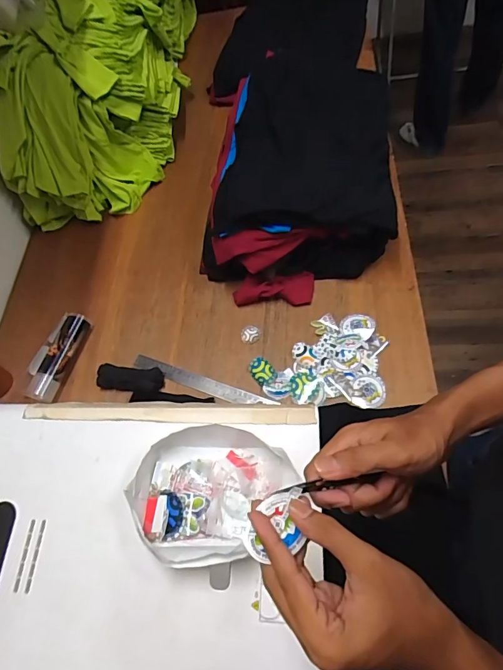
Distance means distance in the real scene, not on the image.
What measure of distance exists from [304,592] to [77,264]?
92.5cm

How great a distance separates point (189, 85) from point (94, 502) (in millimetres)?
1113

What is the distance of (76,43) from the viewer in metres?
0.88

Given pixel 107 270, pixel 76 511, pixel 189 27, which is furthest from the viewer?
pixel 189 27

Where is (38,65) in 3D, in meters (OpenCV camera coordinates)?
(-0.432, -0.547, 0.856)

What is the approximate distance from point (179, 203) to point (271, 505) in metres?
0.85

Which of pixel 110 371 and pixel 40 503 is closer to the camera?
pixel 40 503

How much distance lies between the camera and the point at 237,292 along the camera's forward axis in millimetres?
868

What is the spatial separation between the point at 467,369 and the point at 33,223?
1.45 meters

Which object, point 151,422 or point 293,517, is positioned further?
point 151,422

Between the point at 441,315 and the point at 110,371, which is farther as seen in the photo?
the point at 441,315

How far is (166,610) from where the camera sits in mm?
489

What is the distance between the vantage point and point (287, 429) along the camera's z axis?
1.860 feet

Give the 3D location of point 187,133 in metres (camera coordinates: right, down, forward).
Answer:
(-0.172, -0.540, 1.131)

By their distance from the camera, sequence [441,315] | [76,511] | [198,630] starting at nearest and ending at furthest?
[198,630], [76,511], [441,315]

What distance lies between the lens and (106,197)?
1.03m

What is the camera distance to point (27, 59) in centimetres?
85.7

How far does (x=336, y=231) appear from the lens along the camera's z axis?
0.78 metres

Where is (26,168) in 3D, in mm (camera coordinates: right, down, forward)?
(-492, -365, 925)

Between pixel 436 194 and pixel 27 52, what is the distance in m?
1.66

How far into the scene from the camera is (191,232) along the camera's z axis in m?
0.95

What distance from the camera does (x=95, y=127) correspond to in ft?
3.07

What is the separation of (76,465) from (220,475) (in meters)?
0.21
